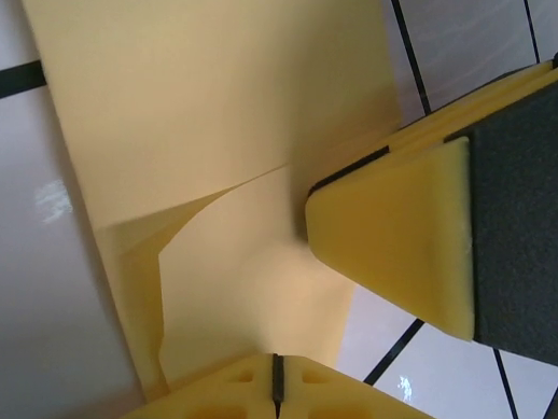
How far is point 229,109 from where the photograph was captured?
0.093 metres

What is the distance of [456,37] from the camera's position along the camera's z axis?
0.154m

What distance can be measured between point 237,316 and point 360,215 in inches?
1.34

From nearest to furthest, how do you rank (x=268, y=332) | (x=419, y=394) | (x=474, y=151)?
(x=474, y=151) < (x=268, y=332) < (x=419, y=394)

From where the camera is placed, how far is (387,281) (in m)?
0.081

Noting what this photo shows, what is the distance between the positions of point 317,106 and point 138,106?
0.154 ft

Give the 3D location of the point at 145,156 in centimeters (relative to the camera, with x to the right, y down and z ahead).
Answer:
(-2.5, -1.0, 8.0)

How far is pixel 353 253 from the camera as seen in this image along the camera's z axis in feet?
0.284

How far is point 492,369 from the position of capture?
0.165m

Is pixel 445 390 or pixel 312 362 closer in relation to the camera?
pixel 312 362

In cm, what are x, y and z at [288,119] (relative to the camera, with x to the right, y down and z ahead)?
(0.2, -2.2, 10.3)

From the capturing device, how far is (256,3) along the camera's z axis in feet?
0.322

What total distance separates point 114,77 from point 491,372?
167mm

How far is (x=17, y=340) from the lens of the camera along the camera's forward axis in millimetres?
66

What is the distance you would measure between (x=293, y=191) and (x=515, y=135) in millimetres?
50

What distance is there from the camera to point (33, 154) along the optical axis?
69mm

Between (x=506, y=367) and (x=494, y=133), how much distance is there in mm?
144

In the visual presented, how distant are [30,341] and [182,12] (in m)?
0.067

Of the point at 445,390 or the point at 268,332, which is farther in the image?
the point at 445,390

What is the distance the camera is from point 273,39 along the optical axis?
101mm

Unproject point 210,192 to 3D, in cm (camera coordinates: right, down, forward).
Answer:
(-1.4, -0.4, 8.9)

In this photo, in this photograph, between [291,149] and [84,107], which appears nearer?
[84,107]

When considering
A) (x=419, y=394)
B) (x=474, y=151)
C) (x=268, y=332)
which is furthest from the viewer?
(x=419, y=394)
